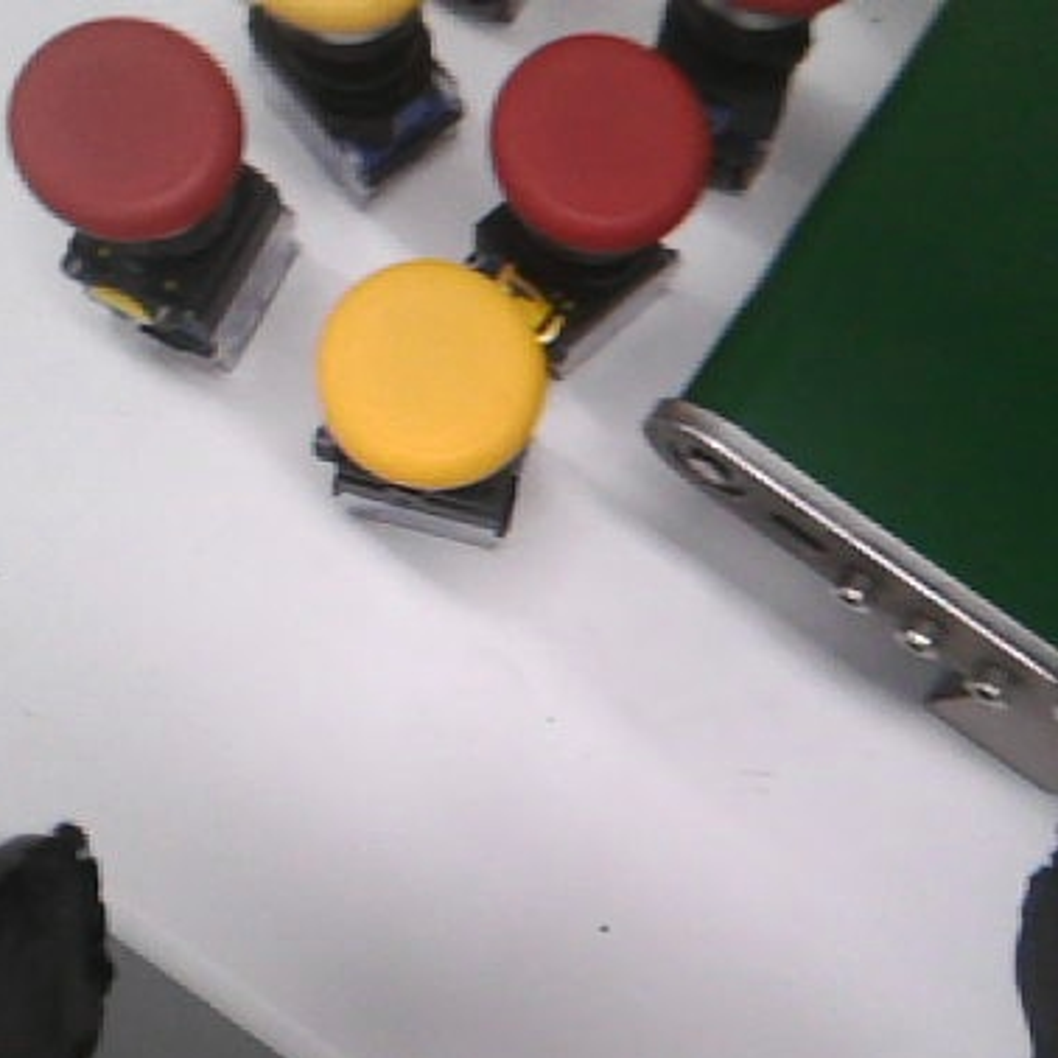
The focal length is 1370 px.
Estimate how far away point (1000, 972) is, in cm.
29.3
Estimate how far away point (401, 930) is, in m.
0.283
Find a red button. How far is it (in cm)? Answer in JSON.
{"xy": [124, 113], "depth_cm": 22.6}
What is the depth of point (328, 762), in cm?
28.6
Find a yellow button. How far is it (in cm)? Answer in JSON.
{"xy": [435, 376], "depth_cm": 22.5}
